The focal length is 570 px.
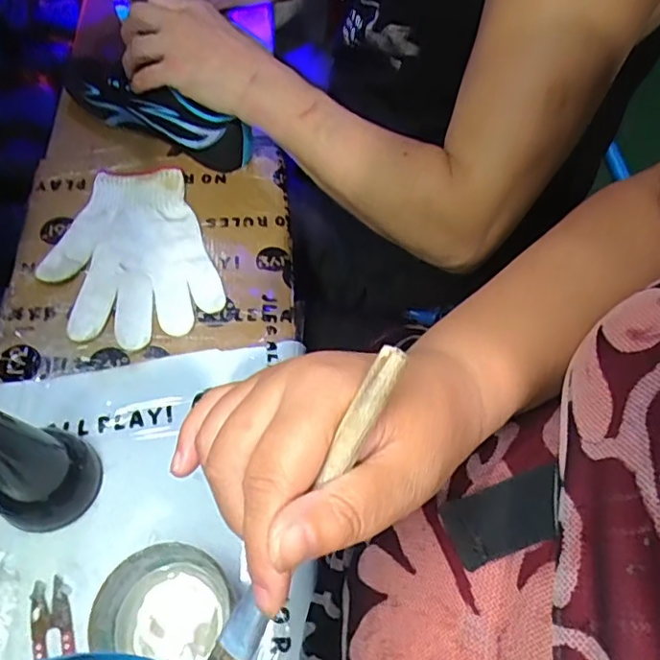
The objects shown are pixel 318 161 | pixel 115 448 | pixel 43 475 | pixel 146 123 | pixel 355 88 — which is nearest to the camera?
pixel 43 475

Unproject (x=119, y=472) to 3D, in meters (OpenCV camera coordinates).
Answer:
(-0.158, 0.107, 0.423)

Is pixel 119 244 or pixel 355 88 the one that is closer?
pixel 119 244

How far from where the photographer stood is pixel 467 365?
249 mm

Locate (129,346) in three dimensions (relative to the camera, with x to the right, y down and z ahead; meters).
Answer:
(-0.168, 0.014, 0.472)

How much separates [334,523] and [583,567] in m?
0.086

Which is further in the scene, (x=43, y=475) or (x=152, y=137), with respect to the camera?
(x=152, y=137)

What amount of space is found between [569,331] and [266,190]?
39.1cm

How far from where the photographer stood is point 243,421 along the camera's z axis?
0.682ft

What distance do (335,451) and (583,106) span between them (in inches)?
13.88

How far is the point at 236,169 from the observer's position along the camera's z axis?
0.589m

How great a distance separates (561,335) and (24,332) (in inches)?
16.32

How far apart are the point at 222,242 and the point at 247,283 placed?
0.056 meters

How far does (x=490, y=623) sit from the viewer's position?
0.229m

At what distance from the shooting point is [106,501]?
0.412 m

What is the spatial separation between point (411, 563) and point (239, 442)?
0.384ft

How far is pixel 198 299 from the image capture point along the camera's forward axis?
501 millimetres

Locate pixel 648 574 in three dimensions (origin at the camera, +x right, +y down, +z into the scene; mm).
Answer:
(93, 71, 165)

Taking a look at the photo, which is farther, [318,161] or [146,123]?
[146,123]

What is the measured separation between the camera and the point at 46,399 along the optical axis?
1.444ft

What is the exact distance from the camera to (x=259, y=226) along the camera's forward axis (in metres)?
0.560

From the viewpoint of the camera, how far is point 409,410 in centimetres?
21.3

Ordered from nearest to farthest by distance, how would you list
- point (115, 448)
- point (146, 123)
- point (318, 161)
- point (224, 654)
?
point (224, 654) → point (115, 448) → point (318, 161) → point (146, 123)
